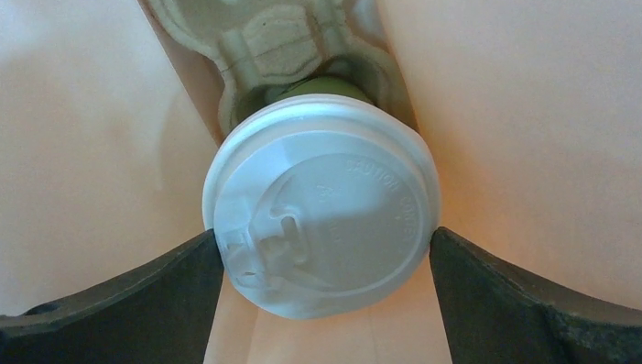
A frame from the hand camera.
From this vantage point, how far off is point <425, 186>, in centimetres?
~12.6 centimetres

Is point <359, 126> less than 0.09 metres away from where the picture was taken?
No

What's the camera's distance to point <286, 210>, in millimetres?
~127 millimetres

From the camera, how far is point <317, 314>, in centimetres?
~14.3 centimetres

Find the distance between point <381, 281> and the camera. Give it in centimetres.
~13.7 centimetres

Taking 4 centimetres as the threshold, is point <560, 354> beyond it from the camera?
Yes

